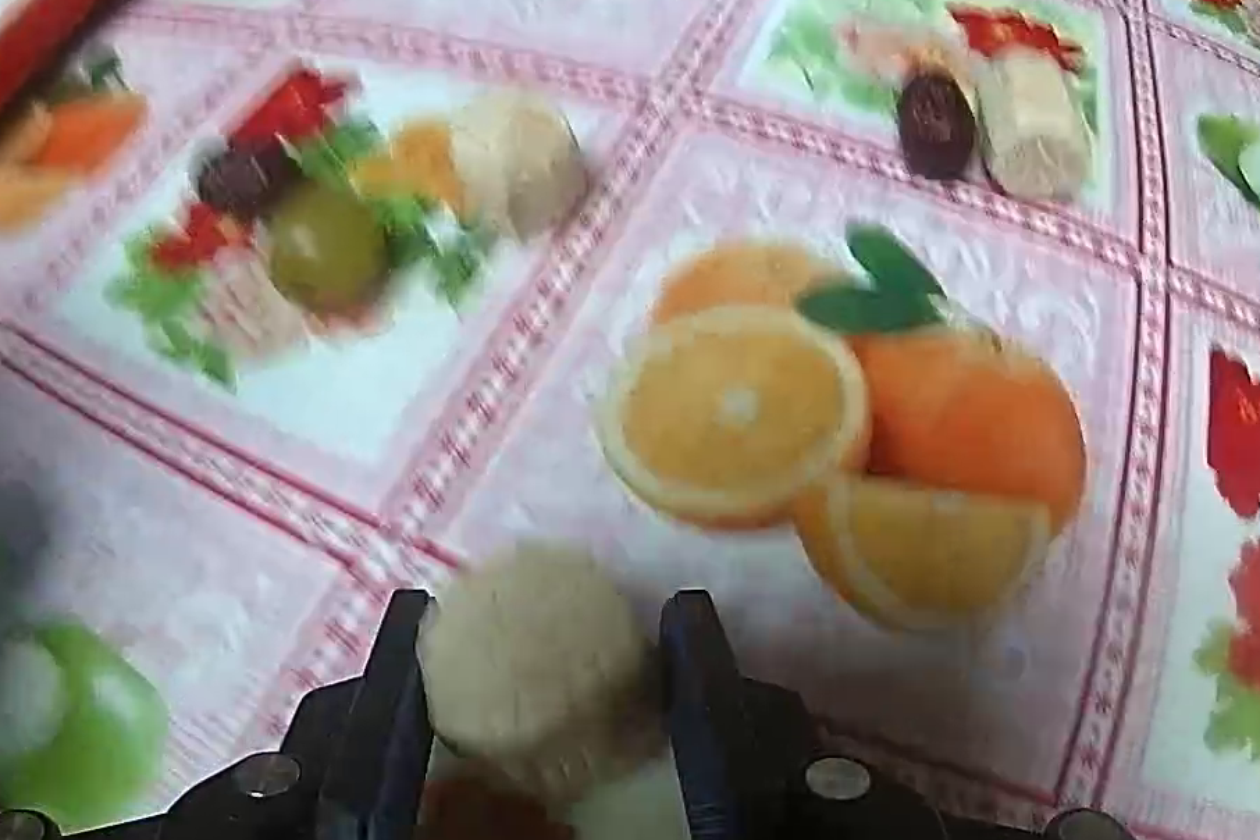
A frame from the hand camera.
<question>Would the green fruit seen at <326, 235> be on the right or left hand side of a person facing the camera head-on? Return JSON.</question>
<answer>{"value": "right"}</answer>
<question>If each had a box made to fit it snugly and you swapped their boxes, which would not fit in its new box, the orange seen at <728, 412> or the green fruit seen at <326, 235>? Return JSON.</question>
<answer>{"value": "the orange"}</answer>
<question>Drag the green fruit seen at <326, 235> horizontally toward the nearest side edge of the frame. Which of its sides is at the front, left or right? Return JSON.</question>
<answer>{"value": "left"}</answer>
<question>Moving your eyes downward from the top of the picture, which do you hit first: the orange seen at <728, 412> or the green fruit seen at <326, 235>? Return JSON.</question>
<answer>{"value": "the green fruit"}</answer>
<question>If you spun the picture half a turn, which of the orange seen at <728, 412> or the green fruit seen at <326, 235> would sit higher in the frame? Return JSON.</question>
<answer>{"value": "the orange"}</answer>
